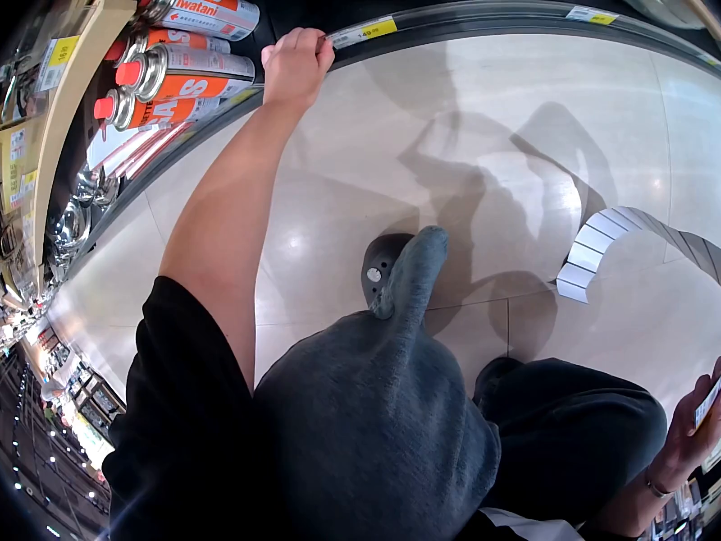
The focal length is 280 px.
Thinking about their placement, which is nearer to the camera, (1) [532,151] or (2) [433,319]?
(1) [532,151]

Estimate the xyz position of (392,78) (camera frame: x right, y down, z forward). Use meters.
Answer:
(0.043, -0.284, 0.337)

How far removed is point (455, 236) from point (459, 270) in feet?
0.202

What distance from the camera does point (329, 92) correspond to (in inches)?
14.59

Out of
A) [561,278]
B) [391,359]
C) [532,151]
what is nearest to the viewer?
[391,359]

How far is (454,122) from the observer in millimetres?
346

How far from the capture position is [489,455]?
0.425 feet

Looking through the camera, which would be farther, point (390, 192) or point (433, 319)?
point (433, 319)

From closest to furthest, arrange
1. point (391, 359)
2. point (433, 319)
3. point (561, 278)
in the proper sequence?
point (391, 359) < point (561, 278) < point (433, 319)

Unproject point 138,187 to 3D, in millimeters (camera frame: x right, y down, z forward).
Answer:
(-488, -177, 439)

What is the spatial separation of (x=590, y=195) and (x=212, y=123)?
616mm

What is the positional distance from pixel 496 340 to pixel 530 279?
0.154 meters

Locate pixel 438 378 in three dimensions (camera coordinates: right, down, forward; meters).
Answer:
(0.049, 0.070, 0.164)

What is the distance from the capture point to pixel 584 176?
0.320 metres

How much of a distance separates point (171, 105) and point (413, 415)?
0.399 metres

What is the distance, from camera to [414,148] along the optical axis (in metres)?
0.381

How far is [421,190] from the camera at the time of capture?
1.337ft

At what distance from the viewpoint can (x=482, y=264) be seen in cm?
44.0

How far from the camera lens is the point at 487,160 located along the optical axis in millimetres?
360

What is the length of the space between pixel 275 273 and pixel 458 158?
41.4cm

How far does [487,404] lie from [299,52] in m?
0.658

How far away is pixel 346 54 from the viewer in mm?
259
